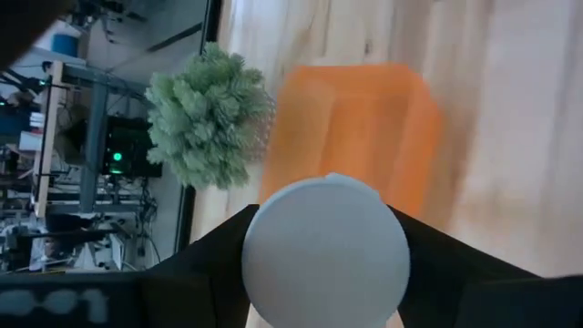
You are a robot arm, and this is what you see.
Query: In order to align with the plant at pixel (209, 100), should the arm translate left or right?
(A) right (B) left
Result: (B)
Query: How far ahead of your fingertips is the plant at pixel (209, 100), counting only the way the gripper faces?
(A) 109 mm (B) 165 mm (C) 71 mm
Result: (B)
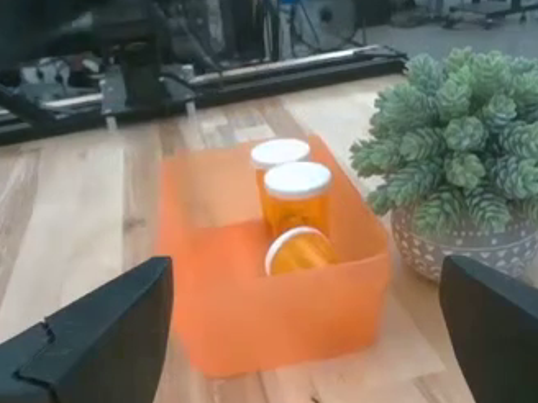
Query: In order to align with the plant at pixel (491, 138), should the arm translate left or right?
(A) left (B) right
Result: (B)
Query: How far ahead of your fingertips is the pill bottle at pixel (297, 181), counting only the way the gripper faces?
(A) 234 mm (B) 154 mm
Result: (A)
